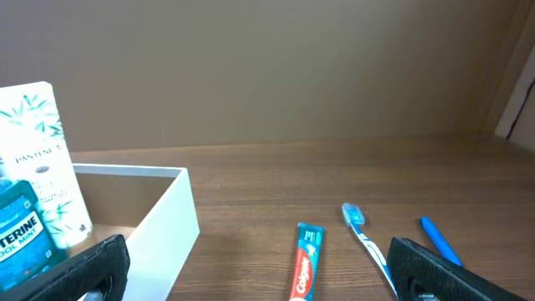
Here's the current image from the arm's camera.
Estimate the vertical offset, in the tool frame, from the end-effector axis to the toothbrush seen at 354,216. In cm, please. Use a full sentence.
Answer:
The TCP, moving up or down in the end effector's frame to center on the toothbrush seen at 354,216, needs to go 16.8cm down.
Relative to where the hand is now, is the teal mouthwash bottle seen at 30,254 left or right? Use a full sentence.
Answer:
From the hand's current position, the teal mouthwash bottle seen at 30,254 is to the left.
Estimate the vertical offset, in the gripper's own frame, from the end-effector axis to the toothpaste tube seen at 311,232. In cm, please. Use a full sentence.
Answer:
The up/down move of the end effector in its own frame that lines it up with the toothpaste tube seen at 311,232 is 17.0cm down.
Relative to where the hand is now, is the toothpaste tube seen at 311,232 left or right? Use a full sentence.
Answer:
From the hand's current position, the toothpaste tube seen at 311,232 is to the right.
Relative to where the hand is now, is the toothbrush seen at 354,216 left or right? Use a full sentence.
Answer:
From the hand's current position, the toothbrush seen at 354,216 is to the right.
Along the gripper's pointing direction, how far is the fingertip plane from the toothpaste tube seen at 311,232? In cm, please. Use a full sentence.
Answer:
The forward distance from the fingertips along the gripper's axis to the toothpaste tube seen at 311,232 is 20.1cm.
